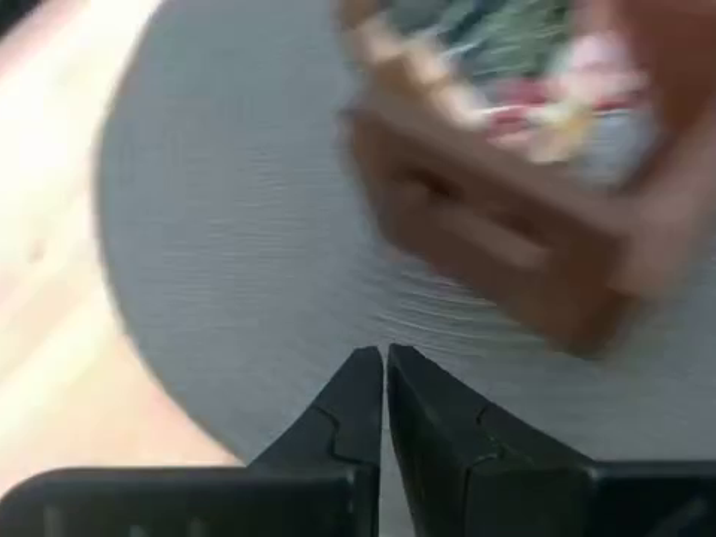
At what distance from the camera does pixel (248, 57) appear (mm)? Approx. 216mm.
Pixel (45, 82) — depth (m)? Approx. 0.246m.
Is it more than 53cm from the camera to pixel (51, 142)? No.
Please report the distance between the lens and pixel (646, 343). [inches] Approx. 5.2in.
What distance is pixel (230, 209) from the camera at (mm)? Approx. 182mm.
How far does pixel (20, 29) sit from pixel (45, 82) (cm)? Approx. 6.4cm.
